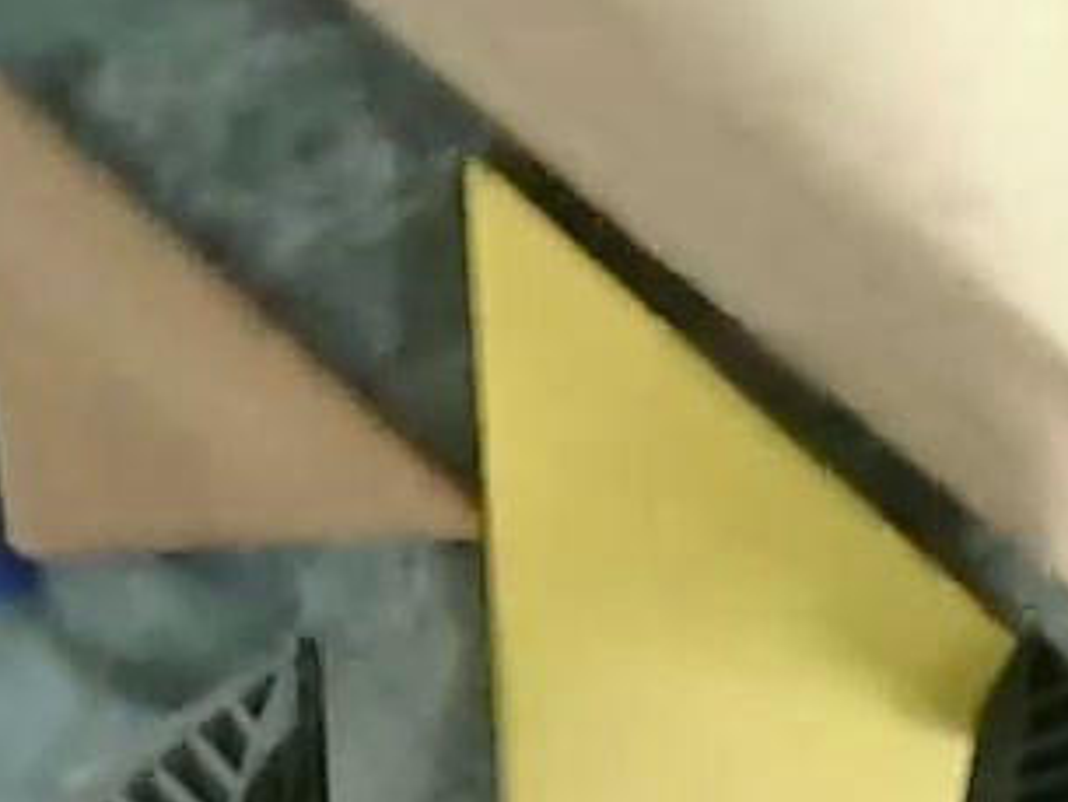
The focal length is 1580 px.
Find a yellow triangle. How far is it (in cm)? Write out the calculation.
Pixel: (744, 681)
Edges: (500, 716), (985, 689)
Size in pixels = √((985 − 500)² + (716 − 689)²) = 486 px
Real size ≈ 3.8 cm
Depth = focal length × real size ÷ size in pixels = 1580 × 3.8 ÷ 486 = 12.4 cm
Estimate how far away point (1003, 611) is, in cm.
12.5
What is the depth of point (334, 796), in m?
0.130
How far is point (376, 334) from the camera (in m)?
0.116
